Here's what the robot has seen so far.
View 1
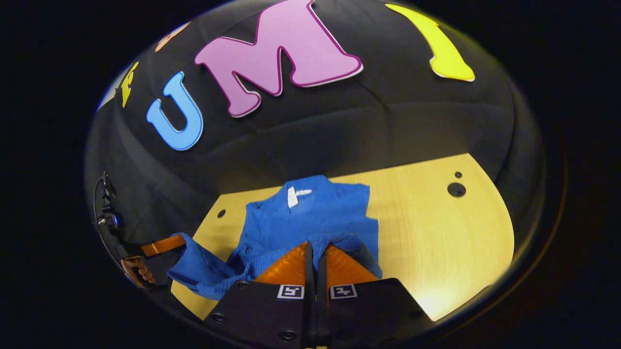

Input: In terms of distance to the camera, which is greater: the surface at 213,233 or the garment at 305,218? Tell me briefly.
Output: The surface at 213,233 sits farther back.
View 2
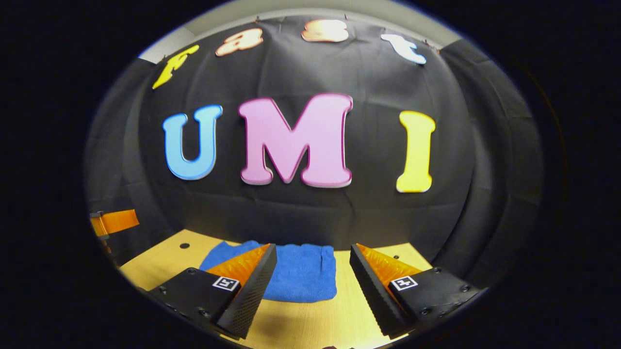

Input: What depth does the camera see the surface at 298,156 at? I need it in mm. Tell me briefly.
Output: Estimated at 438 millimetres.
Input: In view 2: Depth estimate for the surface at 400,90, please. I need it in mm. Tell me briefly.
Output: I'd say 386 millimetres.
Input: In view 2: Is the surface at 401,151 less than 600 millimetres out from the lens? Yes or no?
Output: yes
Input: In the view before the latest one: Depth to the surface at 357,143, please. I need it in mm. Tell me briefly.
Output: 387 millimetres from the camera.
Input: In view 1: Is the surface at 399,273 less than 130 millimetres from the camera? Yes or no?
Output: no
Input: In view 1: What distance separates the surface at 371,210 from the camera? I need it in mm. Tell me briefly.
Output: The camera is 353 millimetres from the surface at 371,210.
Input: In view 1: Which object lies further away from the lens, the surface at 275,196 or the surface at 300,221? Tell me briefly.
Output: The surface at 275,196 is farther.
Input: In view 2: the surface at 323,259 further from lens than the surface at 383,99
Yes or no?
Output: yes
